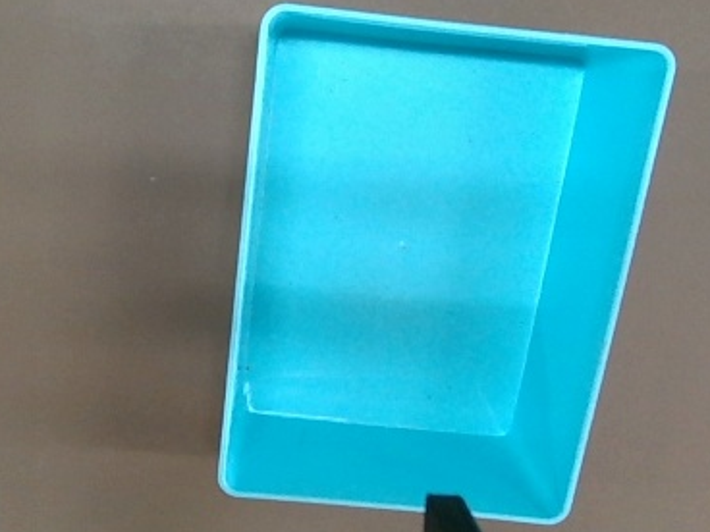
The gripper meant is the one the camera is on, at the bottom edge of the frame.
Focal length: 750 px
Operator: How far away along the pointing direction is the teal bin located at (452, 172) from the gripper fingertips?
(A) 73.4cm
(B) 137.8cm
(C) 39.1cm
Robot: (C) 39.1cm
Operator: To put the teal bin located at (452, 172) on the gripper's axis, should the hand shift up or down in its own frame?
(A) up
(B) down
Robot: (A) up
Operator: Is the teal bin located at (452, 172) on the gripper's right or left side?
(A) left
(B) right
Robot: (B) right
